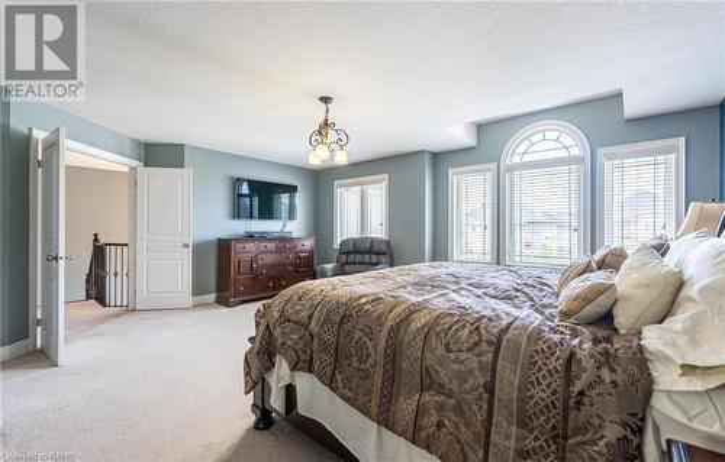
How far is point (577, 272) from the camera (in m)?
1.952
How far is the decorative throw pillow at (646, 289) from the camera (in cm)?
120.6
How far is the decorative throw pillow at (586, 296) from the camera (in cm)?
131.4
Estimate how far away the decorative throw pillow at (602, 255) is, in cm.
204.3
